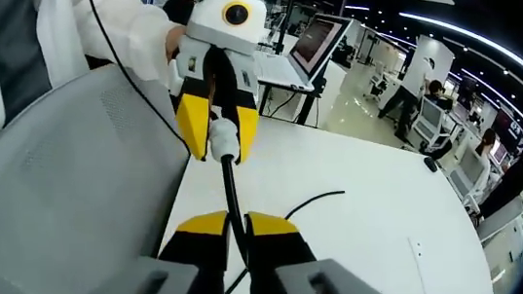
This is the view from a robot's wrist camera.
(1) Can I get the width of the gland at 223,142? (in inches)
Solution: I'd say 0.7 inches.
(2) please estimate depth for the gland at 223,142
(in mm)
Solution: The gland at 223,142 sits about 133 millimetres away.
